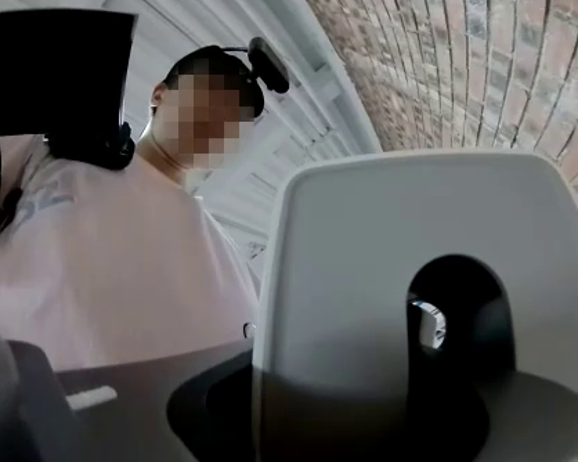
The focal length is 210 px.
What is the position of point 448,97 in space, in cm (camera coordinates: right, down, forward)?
(47.8, -43.3, 47.3)

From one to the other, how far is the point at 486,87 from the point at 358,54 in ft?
2.254

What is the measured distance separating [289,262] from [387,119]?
133.6 cm

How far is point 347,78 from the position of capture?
3.670ft

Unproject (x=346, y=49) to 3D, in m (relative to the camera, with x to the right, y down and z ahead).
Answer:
(0.243, -0.918, 0.835)

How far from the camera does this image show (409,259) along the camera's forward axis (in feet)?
0.248

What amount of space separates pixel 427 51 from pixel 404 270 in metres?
0.711

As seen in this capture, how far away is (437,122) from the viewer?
63.1cm

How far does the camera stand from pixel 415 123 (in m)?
0.811

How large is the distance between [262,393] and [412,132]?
3.916 feet

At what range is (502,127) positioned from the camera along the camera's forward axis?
1.118ft

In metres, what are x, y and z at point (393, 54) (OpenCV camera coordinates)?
(0.341, -0.645, 0.563)

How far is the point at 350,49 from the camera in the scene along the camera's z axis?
80.1cm

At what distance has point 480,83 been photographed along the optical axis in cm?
31.9

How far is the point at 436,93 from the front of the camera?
20.29 inches

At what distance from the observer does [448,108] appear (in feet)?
1.676
